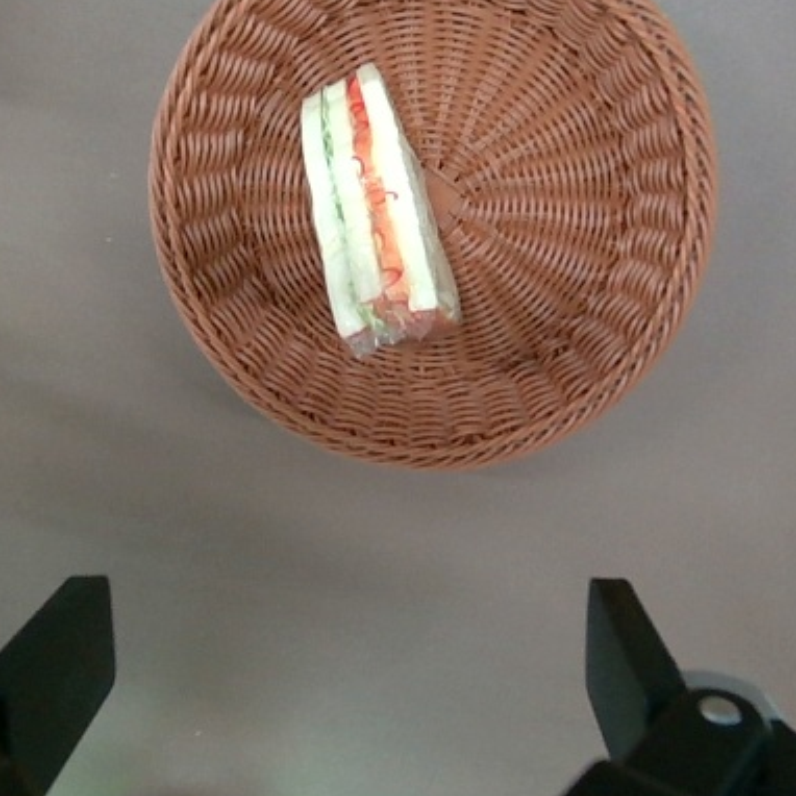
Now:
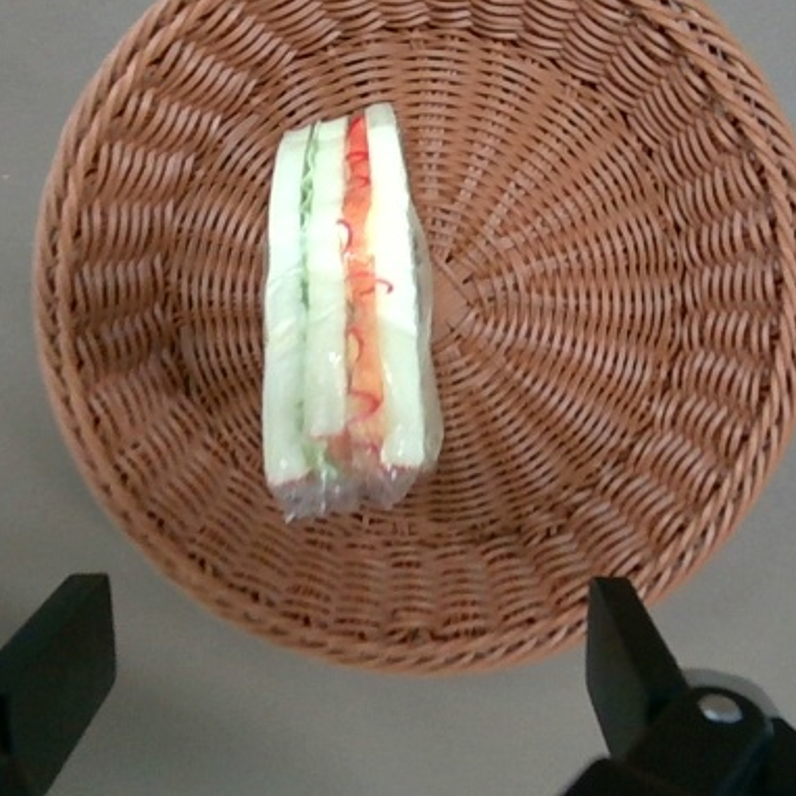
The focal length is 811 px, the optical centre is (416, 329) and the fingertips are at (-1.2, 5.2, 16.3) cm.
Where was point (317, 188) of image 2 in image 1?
[334, 136]
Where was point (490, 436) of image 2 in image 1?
[499, 289]
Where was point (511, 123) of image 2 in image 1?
[465, 55]
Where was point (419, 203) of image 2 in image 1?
[409, 130]
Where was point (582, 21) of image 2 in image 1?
out of view
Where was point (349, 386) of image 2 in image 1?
[380, 266]
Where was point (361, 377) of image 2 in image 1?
[387, 259]
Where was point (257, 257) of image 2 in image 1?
[303, 194]
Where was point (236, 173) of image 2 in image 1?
[275, 137]
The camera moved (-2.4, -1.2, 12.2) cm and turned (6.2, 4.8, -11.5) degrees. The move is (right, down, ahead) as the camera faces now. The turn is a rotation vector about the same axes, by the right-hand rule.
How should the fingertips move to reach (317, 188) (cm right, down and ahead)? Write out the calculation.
Same point in image 1: (334, 136)
Lens distortion: small
With the camera's turn undone = (334, 136) rotated by (-6.2, -4.8, 11.5) degrees = (299, 206)
Disparity in x = 299 - 317 = -18 px
Pixels from centre = 299 - 416 = -117 px
Depth = (focal length * move right - pixels from centre * move ahead) / disparity = (811 * (-2.4) - (-117) * 12.2) / (-18) = (-1946.4 - (-1427.4)) / (-18) = -519 / (-18) = 28.8 cm
Right of the camera = (x - centre x) * depth / focal length = (317 - 416) * 28.8 / 811 = -3.5 cm
Down from the camera = (y - centre y) * depth / focal length = (188 - 329) * 28.8 / 811 = -5.0 cm
From the fingertips = (right, down, depth) - fingertips = (-3.5, -5.0, 28.8) - (-1.2, 5.2, 16.3) = (-2.3, -10.2, 12.5) cm
Between the fingers? no
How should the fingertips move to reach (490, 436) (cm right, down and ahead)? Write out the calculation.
Same point in image 1: (499, 289)
Lens distortion: small
With the camera's turn undone = (499, 289) rotated by (-6.2, -4.8, 11.5) degrees = (429, 387)
Disparity in x = 429 - 490 = -61 px
Pixels from centre = 429 - 416 = 13 px
Depth = (focal length * move right - pixels from centre * move ahead) / disparity = (811 * (-2.4) - 13 * 12.2) / (-61) = (-1946.4 - 158.6) / (-61) = -2105 / (-61) = 34.5 cm
Right of the camera = (x - centre x) * depth / focal length = (490 - 416) * 34.5 / 811 = 3.1 cm
Down from the camera = (y - centre y) * depth / focal length = (436 - 329) * 34.5 / 811 = 4.6 cm
From the fingertips = (right, down, depth) - fingertips = (3.1, 4.6, 34.5) - (-1.2, 5.2, 16.3) = (4.3, -0.6, 18.2) cm
Between the fingers? no
